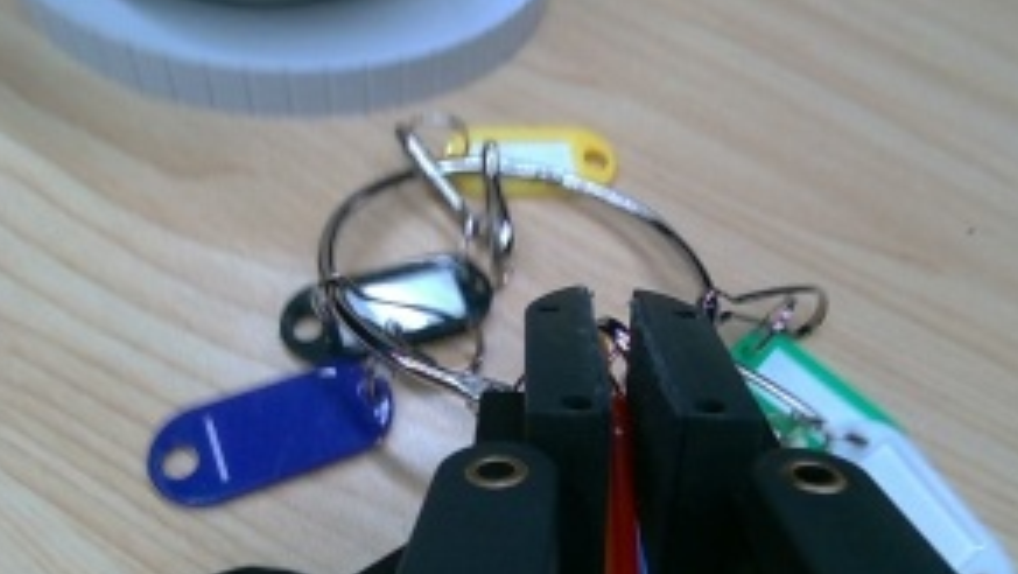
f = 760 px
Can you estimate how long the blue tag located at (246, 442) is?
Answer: Looks like 1.8 inches.
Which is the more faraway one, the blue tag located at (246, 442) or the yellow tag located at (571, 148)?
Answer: The yellow tag is further.
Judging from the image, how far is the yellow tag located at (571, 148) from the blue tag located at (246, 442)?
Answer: ~4.6 inches
